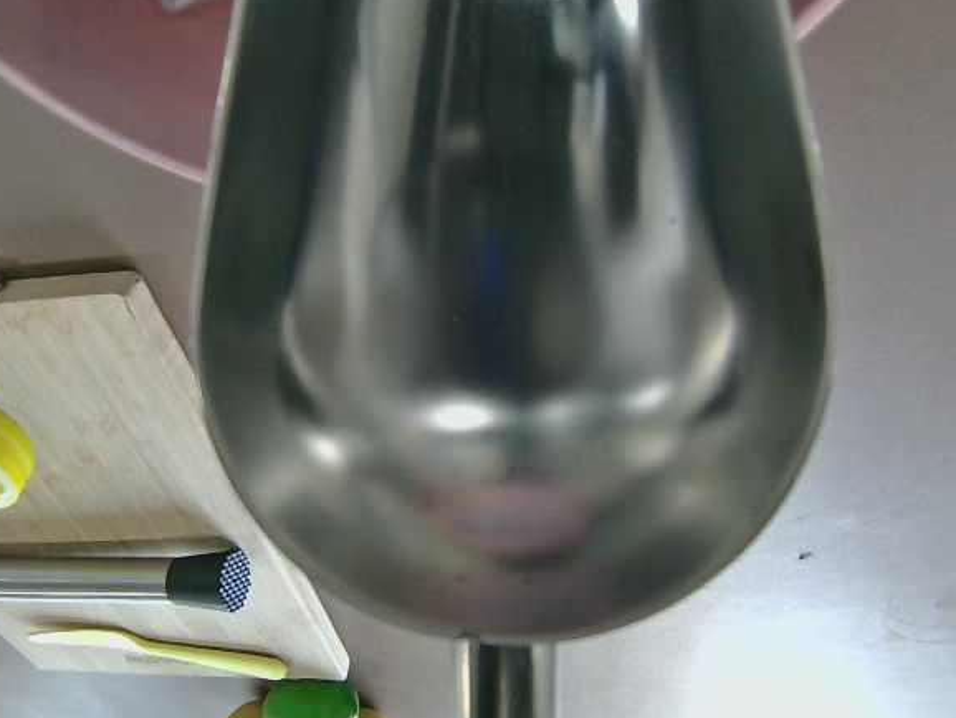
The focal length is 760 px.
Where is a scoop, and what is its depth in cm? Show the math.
Location: (513, 348)
Edge pixels: (199, 320), (826, 320)
Apparent span = 826 − 199 = 627 px
Physical span ≈ 10.9 cm
Distance from the camera = focal length × physical span ÷ apparent span = 760 × 10.9 ÷ 627 = 13.2 cm
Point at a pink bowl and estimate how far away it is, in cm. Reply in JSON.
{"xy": [80, 33], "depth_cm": 16.3}
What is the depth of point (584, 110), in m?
0.125
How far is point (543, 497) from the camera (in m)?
0.127
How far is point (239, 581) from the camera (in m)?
0.405
